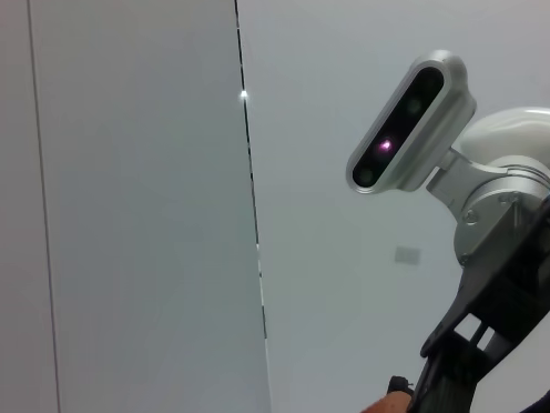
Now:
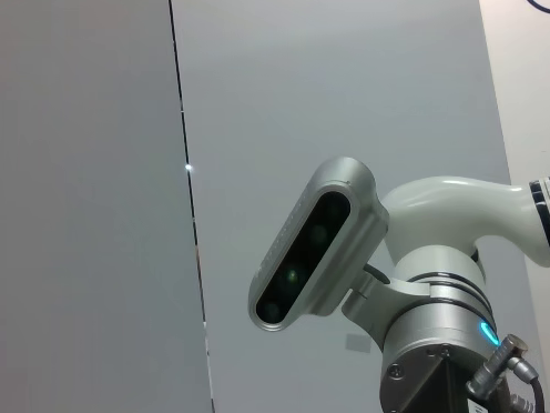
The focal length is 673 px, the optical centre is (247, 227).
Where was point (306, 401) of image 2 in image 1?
[354, 306]
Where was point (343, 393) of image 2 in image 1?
[390, 299]
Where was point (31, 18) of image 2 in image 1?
out of view
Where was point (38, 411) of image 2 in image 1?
[104, 297]
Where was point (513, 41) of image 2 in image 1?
out of view
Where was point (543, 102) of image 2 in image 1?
out of view
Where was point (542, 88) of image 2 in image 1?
out of view
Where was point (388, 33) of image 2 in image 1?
out of view
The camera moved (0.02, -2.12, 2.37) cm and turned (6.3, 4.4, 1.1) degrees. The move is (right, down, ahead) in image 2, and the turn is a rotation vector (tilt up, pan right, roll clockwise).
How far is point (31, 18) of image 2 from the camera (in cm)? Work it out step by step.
Match in image 1: out of view, so can't triangulate
Depth by eye ≈ 65.4 cm
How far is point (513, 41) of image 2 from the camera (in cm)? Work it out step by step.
Match in image 1: out of view, so can't triangulate
Depth by eye ≈ 140.6 cm
